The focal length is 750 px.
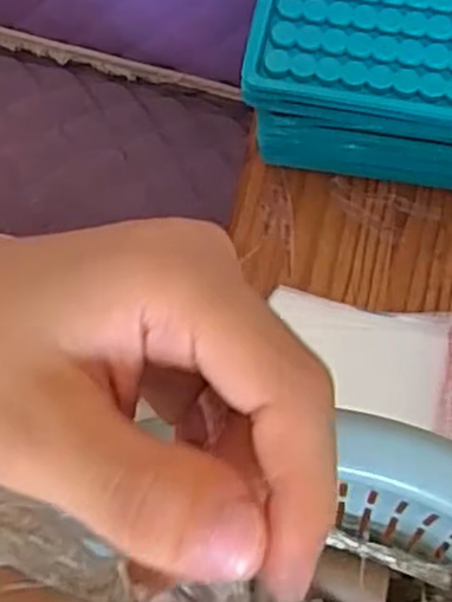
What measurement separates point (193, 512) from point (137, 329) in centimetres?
3.5

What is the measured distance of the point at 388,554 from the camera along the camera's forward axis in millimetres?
274

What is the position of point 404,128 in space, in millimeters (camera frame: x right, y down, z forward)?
(80, -78, 326)

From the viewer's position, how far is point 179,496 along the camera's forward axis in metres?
0.136

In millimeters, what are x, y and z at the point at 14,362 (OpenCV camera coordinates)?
(-41, 11, 153)

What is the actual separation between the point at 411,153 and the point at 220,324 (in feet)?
0.751

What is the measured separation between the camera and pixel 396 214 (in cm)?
37.8

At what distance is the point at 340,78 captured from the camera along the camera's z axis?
1.036 ft

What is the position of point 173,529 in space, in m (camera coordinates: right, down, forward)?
(-0.009, 0.038, 0.137)

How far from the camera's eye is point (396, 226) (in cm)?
37.7

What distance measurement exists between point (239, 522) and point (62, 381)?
0.140ft

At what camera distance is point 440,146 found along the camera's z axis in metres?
0.332

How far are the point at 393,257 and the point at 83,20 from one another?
26.6 centimetres

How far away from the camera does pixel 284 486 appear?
5.47 inches

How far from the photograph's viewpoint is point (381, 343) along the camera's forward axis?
359mm

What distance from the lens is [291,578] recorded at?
0.139m
